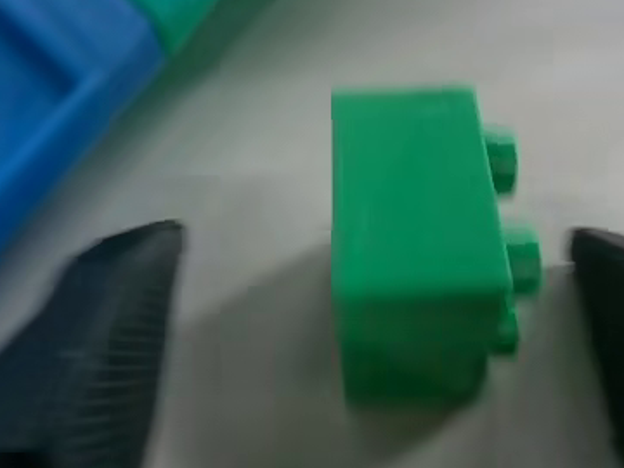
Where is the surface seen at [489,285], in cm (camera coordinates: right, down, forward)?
(2.0, 0.6, 7.8)

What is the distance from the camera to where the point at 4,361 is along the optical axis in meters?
0.068

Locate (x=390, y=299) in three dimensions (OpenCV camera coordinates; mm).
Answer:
(9, 8, 81)

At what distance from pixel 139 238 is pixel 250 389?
0.108 feet

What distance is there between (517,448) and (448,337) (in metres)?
0.027

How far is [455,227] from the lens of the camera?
0.274 feet

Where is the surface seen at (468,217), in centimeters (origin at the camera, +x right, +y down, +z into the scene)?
(1.9, -0.2, 8.4)

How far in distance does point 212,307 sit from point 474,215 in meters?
0.054

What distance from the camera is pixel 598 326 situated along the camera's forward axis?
0.099 meters

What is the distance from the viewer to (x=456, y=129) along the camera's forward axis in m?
0.093

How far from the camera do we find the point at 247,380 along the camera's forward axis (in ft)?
0.370

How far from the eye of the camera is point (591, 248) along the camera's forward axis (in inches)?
3.95

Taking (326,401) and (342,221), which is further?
(326,401)

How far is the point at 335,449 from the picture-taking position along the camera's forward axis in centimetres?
10.6

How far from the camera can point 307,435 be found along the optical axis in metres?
0.107

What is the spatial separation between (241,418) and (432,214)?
0.047 m

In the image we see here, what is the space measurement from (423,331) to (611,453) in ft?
0.118

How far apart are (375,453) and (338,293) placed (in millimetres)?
34

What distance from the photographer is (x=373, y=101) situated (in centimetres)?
9.9
